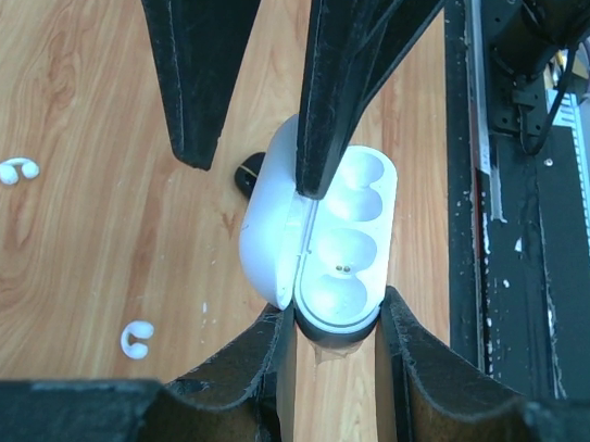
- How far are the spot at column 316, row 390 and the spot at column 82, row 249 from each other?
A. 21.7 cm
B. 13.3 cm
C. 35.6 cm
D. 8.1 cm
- A. 21.7 cm
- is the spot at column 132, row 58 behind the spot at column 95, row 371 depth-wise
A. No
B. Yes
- B. Yes
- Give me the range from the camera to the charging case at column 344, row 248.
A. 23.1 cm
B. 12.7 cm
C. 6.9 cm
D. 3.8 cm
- B. 12.7 cm
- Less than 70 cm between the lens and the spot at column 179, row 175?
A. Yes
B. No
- A. Yes
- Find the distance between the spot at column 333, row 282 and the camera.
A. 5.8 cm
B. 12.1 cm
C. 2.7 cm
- B. 12.1 cm
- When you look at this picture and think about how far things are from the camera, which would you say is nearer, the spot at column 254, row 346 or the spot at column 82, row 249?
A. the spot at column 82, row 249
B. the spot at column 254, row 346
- B. the spot at column 254, row 346
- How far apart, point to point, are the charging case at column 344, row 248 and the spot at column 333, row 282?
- 1.1 cm
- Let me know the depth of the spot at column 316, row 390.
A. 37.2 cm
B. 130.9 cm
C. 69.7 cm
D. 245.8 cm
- A. 37.2 cm
